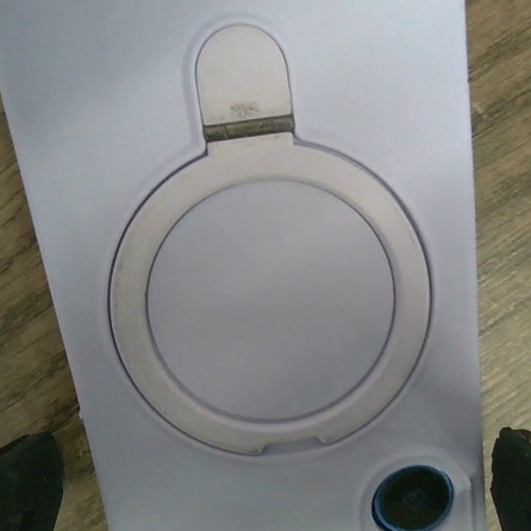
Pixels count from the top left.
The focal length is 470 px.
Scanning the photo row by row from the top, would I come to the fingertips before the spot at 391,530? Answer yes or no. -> Yes
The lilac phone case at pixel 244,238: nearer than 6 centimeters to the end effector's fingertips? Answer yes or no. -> Yes
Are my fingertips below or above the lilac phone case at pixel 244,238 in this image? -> Below
